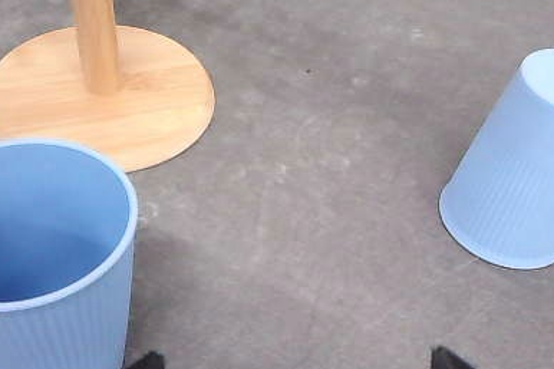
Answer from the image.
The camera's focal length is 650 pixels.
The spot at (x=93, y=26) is 6.5 centimetres above the table.
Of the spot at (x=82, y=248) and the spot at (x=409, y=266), the spot at (x=82, y=248) is higher.
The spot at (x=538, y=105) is 10.3 centimetres above the table.
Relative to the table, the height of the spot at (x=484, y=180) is 4.6 centimetres.
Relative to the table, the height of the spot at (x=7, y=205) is 7.8 centimetres.
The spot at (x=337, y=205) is 0.0 centimetres above the table.
